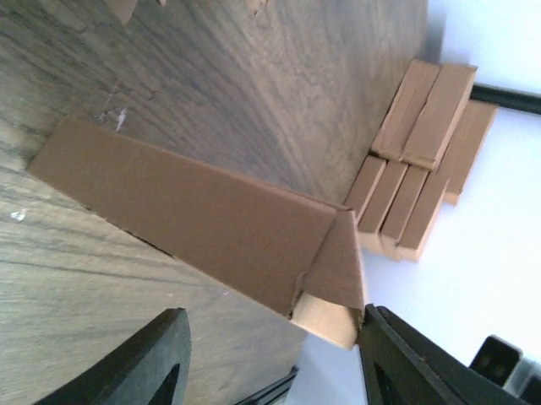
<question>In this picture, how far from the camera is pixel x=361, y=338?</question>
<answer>3.7 inches</answer>
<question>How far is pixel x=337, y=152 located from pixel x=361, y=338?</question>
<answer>14.7 inches</answer>
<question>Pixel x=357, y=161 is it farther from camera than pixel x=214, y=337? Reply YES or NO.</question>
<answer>YES</answer>
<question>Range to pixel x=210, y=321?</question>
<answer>12.8 inches</answer>
